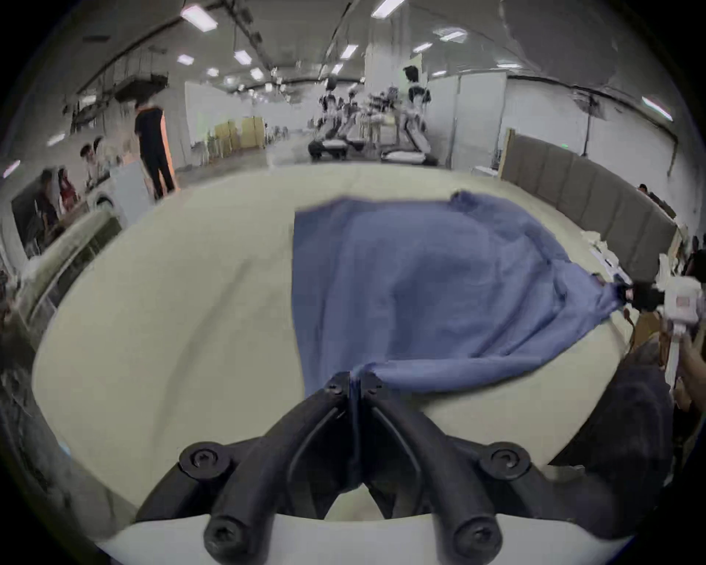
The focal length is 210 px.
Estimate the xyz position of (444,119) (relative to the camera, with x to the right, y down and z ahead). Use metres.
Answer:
(1.564, -2.813, 2.648)

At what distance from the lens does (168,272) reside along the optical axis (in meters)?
0.262

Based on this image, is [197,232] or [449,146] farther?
[449,146]

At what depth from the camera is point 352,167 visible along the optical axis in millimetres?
818

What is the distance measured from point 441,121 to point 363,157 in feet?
5.299

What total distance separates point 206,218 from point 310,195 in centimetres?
27.6

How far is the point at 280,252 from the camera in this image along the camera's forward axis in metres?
0.297

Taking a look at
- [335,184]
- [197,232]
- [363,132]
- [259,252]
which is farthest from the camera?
[363,132]

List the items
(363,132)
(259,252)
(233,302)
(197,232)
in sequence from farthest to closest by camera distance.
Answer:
1. (363,132)
2. (197,232)
3. (259,252)
4. (233,302)

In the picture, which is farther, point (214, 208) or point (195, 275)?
point (214, 208)

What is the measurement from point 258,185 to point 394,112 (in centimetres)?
228.0

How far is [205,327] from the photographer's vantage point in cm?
18.8

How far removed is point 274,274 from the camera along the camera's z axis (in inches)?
10.14

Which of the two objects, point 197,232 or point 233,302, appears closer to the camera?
point 233,302

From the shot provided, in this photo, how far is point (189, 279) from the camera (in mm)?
249

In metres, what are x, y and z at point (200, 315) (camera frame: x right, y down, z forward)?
(-0.177, 0.038, 0.199)

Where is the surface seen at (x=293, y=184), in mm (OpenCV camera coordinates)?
(-187, -309, 593)

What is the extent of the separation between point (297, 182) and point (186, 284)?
1.653ft

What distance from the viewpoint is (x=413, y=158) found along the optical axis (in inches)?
85.36

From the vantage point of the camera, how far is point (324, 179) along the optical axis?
0.638 metres

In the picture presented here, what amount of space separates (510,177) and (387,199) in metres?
1.110

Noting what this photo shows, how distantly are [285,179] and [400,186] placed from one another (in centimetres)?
39.1

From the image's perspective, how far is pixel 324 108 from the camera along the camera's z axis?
8.911 feet
